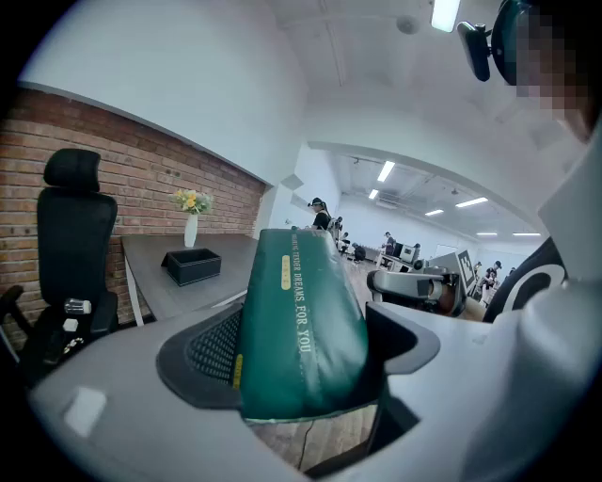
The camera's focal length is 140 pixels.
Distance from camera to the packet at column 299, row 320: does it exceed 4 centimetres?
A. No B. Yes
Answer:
B
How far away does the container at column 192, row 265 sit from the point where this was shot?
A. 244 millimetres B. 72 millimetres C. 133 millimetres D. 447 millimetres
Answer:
D
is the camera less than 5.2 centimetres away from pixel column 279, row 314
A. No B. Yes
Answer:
A
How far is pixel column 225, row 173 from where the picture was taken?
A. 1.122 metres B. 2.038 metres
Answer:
A
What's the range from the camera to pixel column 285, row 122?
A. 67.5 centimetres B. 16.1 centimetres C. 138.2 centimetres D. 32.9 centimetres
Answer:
C
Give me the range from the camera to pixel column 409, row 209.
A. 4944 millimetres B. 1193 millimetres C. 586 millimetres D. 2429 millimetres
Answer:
A
